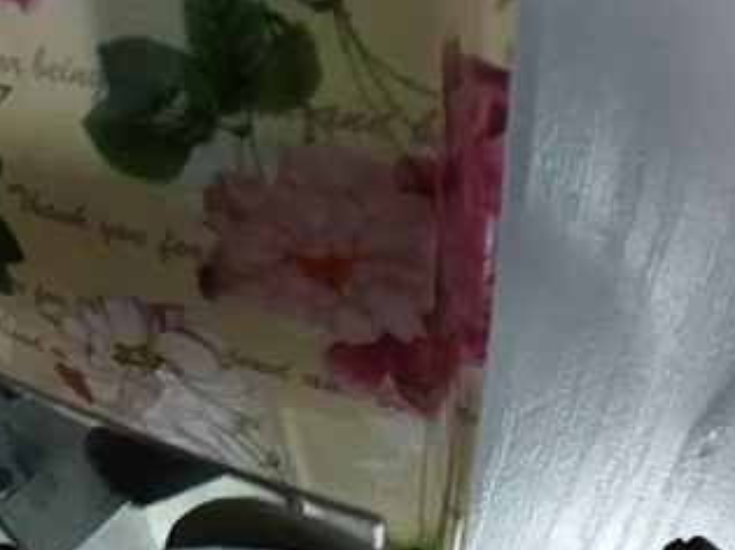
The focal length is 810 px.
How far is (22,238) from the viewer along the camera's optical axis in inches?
4.83

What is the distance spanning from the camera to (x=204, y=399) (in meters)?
0.130

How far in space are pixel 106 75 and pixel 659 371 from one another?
7.8 cm

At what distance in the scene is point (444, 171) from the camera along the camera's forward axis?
0.265ft

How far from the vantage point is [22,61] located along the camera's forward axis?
0.099 metres

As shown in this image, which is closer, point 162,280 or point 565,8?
point 565,8

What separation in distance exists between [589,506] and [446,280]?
49 millimetres

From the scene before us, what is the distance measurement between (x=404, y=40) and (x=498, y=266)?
3.0 centimetres

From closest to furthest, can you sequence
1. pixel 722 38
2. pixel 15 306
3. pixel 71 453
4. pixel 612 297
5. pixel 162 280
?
pixel 722 38, pixel 612 297, pixel 162 280, pixel 15 306, pixel 71 453

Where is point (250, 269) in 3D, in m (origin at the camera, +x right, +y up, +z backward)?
(-0.015, 0.001, -0.106)

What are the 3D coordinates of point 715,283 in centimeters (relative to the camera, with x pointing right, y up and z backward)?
(3.9, -0.2, -8.4)

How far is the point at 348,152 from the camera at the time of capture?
8.9 cm

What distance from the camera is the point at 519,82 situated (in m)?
0.079

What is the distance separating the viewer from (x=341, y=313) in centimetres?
10.5

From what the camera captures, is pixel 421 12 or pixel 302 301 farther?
pixel 302 301

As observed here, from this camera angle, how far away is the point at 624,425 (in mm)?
102

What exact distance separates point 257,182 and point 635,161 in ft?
0.146

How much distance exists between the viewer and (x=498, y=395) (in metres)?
0.108

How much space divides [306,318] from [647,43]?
0.189 feet

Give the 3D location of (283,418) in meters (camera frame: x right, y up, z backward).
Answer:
(-0.013, -0.023, -0.125)

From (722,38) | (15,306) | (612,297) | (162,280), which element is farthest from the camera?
(15,306)

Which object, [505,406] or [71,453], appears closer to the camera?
[505,406]
